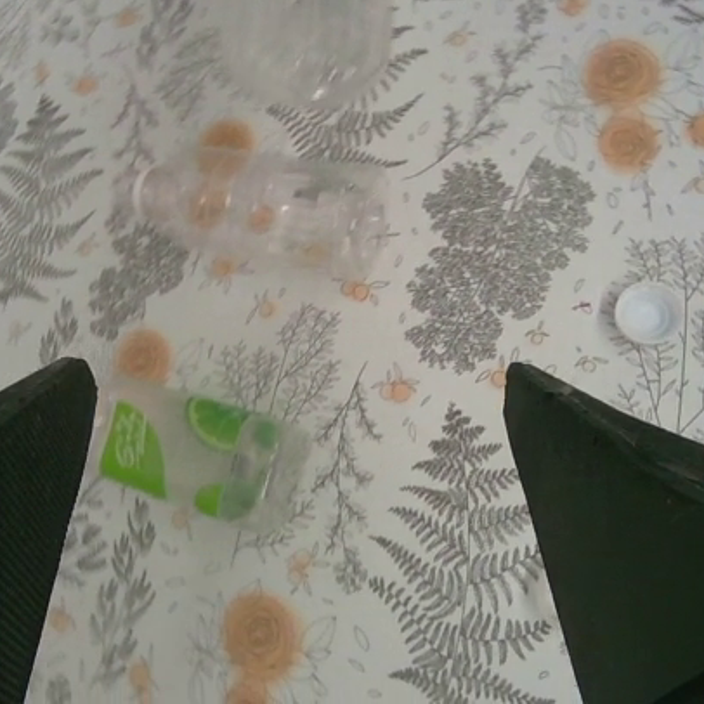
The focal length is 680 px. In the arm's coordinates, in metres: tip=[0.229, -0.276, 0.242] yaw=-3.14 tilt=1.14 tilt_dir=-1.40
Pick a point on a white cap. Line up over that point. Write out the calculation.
White cap: at (649, 309)
Spot straight below the gripper: (445, 423)
Error right in the picture: about 0.103 m
Error up in the picture: about 0.054 m
Picture right, in the arm's axes = (cos(yaw), sin(yaw)) = (cos(-3.14), sin(-3.14)) = (-1.000, -0.002)
Picture up, in the arm's axes = (-sin(yaw), cos(yaw)) = (0.002, -1.000)
Move = error right * picture right + error up * picture up = 0.103 * (-1.000, -0.002) + 0.054 * (0.002, -1.000) = (-0.103, -0.054) m
Goal = tip + move = (0.229, -0.276) + (-0.103, -0.054) = (0.126, -0.330) m
Length of the move = sqrt((-0.103)^2 + (-0.054)^2) = 0.116 m
Lined up to begin with (within 0.02 m)? 0.116 >= 0.02, so no
